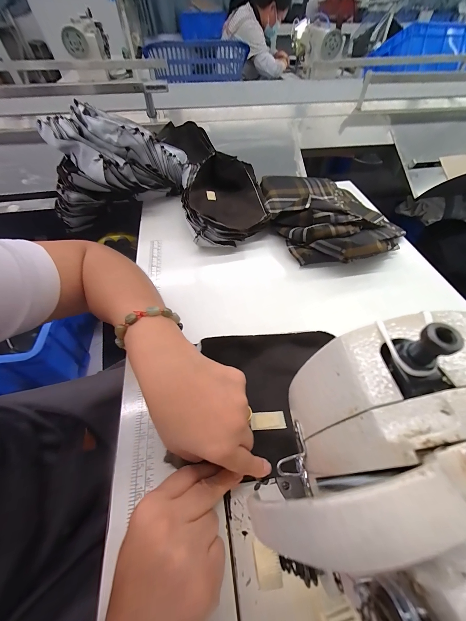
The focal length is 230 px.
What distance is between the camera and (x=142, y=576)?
15.3 cm

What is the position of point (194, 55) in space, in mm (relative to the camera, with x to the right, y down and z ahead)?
(-167, -1104, 1017)

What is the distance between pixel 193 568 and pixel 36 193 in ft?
2.936

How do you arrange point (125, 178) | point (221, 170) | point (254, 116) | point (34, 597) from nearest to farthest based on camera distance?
point (34, 597) → point (125, 178) → point (221, 170) → point (254, 116)

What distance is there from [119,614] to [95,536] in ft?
0.863

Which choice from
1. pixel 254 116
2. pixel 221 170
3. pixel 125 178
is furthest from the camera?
pixel 254 116

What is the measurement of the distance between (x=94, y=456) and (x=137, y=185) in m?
0.510

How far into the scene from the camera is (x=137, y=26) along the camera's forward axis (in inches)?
46.51

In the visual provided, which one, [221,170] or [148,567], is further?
[221,170]

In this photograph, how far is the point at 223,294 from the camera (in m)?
0.460

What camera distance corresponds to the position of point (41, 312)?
24.2 centimetres

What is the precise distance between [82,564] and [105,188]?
60.5 centimetres

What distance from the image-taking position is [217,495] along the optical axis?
0.686ft

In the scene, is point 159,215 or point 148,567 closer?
point 148,567

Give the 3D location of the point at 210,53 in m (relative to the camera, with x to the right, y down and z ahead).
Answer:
(-0.095, -1.102, 1.006)

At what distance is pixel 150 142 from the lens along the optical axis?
47.3cm

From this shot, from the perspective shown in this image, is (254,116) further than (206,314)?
Yes

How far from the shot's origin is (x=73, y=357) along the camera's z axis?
627 mm

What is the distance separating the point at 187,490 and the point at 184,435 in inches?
1.93

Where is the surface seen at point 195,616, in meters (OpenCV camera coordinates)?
(-0.024, 0.190, 0.146)

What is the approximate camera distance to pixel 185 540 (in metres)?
0.163

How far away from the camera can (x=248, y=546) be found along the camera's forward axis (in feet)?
0.697

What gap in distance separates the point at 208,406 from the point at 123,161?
47.2 centimetres
